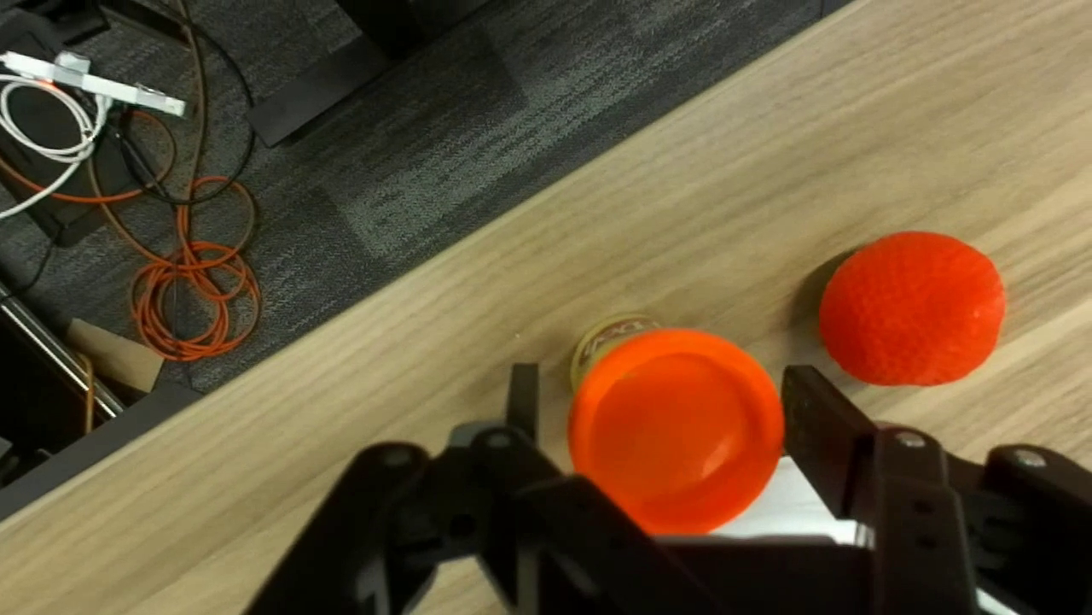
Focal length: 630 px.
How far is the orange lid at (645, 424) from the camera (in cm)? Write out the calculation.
Physical size ≈ 5.1 cm
Edges: (569, 419), (783, 435)
Apparent size = √((783 - 569)² + (435 - 419)²) = 215 px
Depth = focal length · physical size / apparent size = 630 · 5.1 / 215 = 14.9 cm
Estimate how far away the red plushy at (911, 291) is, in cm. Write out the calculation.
Physical size ≈ 4.2 cm
Edges: (910, 385), (913, 231)
Apparent size = √((913 - 910)² + (385 - 231)²) = 154 px
Depth = focal length · physical size / apparent size = 630 · 4.2 / 154 = 17.2 cm
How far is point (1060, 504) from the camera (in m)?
0.102
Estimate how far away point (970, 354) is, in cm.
15.9
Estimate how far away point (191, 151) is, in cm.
116.2
